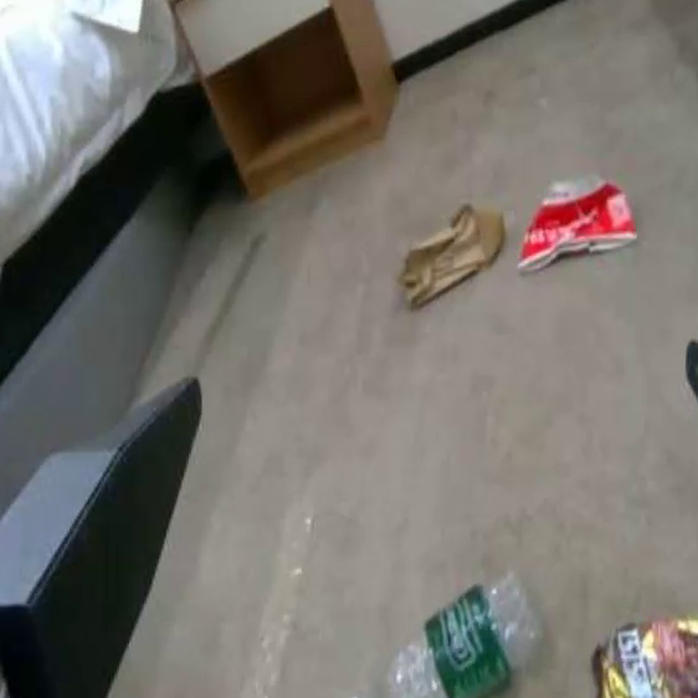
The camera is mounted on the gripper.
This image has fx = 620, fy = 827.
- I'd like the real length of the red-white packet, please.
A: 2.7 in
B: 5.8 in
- B
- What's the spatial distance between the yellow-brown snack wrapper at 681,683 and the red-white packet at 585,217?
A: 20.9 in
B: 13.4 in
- A
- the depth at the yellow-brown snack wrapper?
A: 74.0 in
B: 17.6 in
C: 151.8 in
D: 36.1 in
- B
